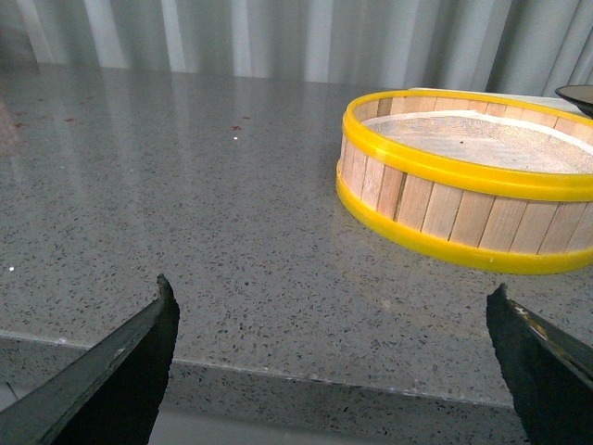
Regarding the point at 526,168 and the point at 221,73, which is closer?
the point at 526,168

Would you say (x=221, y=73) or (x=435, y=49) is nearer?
(x=435, y=49)

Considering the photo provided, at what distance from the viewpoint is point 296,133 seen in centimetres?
46.0

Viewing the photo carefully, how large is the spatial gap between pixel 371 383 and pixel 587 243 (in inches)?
6.83

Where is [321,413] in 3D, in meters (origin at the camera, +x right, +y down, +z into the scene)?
(0.012, 0.087, 0.172)

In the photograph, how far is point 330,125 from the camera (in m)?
0.494

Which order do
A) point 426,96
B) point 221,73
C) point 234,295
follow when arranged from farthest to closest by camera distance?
point 221,73
point 426,96
point 234,295

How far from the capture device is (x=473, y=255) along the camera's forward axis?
0.230 meters

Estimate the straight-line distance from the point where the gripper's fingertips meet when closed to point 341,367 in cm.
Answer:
8.0

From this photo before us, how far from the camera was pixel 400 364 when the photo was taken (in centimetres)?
17.1

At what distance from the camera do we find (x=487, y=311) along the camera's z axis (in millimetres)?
101

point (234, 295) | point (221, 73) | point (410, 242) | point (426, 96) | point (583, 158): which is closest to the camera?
point (234, 295)

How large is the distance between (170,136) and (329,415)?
14.15 inches

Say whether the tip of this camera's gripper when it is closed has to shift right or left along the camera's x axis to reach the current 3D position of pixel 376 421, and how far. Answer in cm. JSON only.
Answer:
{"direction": "right", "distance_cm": 2.8}

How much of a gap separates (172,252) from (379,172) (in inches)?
5.71

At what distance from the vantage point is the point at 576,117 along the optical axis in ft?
1.075

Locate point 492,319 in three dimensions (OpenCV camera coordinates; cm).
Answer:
(5.2, 2.4, 9.8)

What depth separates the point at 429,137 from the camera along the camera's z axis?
0.373 meters

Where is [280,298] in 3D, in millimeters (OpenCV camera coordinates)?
(-9, 39, 204)

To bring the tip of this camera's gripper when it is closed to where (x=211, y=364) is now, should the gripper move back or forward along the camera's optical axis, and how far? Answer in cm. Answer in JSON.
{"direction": "forward", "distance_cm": 6.6}

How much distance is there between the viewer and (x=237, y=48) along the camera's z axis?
73.9cm

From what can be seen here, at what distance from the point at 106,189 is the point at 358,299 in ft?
0.755

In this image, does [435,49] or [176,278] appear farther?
[435,49]

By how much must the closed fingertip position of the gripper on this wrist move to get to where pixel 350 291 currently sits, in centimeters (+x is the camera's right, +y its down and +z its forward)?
(2.2, 1.5, 11.0)

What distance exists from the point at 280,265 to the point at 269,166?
0.523ft

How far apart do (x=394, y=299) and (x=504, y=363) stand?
0.116 meters

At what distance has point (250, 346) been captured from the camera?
6.95 inches
